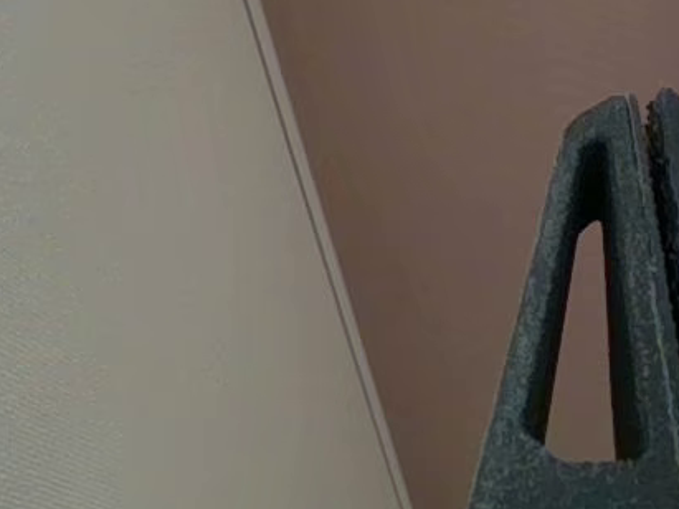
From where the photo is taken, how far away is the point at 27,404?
0.301 m

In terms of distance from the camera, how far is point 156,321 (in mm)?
387

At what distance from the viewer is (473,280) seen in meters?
0.703

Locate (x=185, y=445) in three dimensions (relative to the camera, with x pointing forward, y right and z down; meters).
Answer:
(0.393, -0.050, 0.065)

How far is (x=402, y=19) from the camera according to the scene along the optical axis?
61.0 centimetres

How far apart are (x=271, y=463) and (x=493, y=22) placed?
0.278 meters

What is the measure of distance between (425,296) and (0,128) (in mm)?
440

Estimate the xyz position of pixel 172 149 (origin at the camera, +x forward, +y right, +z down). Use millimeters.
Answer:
(423, -60, -40)

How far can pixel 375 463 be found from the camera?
0.638 metres

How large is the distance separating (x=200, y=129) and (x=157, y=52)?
4.2 cm

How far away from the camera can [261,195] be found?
0.521 m

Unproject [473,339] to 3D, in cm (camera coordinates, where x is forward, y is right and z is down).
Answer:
(72.8, 9.2, 5.8)

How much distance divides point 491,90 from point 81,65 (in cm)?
31.9

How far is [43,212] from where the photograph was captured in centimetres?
32.2

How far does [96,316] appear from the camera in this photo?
1.132ft

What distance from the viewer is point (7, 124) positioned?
30.9 centimetres
